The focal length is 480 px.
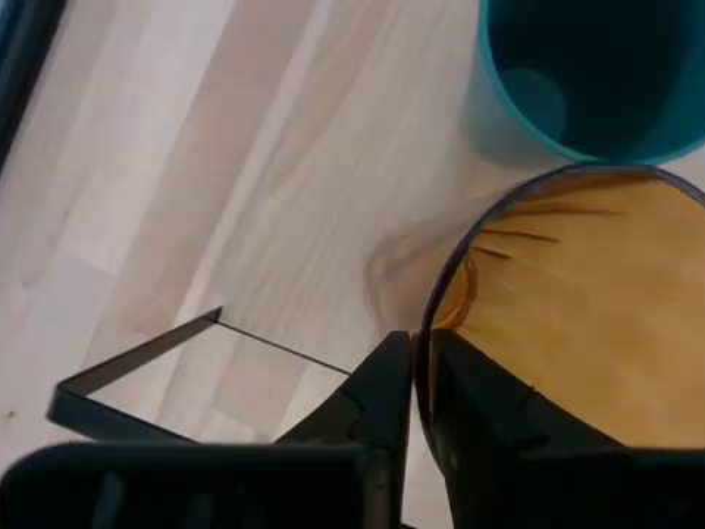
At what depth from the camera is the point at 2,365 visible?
0.340 m

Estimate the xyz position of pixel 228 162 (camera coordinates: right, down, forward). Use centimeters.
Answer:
(-8.0, -6.6, 31.5)

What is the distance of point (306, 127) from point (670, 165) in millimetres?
231

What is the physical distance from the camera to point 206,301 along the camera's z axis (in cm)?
32.3

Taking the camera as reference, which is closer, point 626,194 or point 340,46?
point 626,194

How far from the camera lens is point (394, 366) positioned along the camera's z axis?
0.082 m

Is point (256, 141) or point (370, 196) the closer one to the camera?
point (370, 196)

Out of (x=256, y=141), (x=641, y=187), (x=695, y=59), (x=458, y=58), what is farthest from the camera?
(x=256, y=141)

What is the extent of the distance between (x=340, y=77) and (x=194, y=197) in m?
0.127

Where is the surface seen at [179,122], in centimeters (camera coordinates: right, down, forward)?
(-11.2, -9.2, 31.6)

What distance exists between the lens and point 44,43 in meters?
0.318

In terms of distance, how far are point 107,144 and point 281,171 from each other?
0.136 m

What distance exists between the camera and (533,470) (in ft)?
0.166

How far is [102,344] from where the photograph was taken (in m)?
0.332

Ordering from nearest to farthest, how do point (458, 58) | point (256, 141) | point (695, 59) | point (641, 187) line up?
point (641, 187) < point (695, 59) < point (458, 58) < point (256, 141)

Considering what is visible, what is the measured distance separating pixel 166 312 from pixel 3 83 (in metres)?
0.177

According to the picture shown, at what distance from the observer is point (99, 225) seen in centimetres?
32.6

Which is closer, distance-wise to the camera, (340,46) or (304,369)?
(340,46)

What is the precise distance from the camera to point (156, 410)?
1.087 ft

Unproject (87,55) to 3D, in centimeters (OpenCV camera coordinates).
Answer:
(-17.2, -13.6, 31.9)

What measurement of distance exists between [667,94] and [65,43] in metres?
0.349

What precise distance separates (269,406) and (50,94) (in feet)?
0.827

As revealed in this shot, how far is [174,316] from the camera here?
0.326 m
